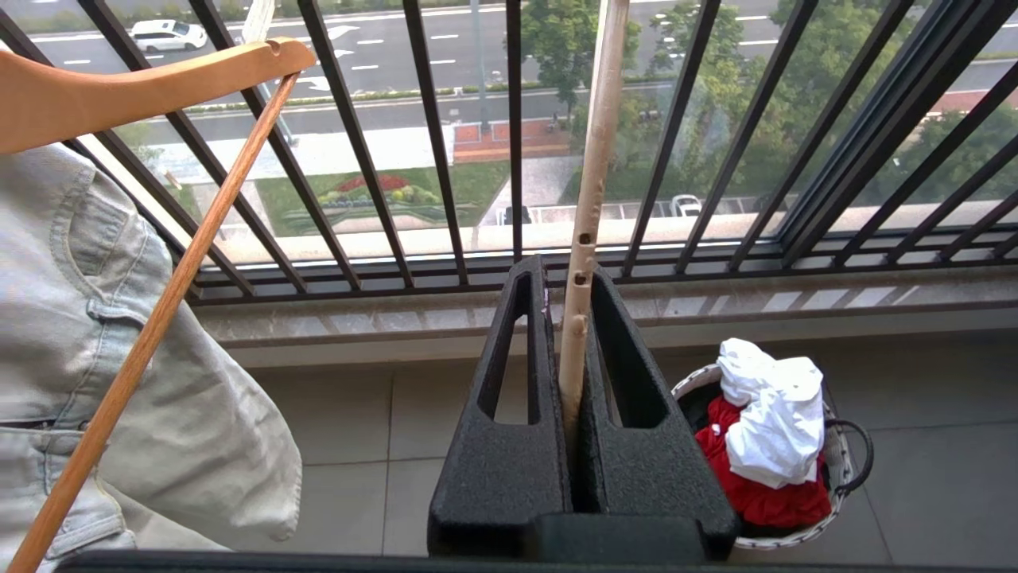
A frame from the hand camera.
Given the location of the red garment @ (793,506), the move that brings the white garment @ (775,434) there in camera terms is 4.7 cm to the right, 14.5 cm down and 2.3 cm forward.
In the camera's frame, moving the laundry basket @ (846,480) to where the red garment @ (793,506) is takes 12.5 cm to the left, 3.8 cm down and 3.3 cm back.
